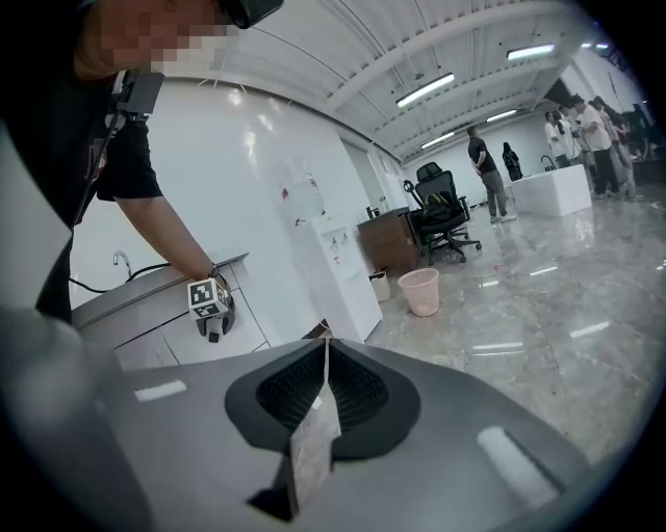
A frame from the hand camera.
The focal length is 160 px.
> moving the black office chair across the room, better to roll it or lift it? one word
Roll
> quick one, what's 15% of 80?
15% of 80 is 12.
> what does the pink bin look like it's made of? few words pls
plastic, by the look of it
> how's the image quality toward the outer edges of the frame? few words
dark corners, strong fisheye distortion
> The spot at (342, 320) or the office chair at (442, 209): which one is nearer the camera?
That would be the spot at (342, 320).
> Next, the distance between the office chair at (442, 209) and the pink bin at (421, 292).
Looks like 1320 mm.
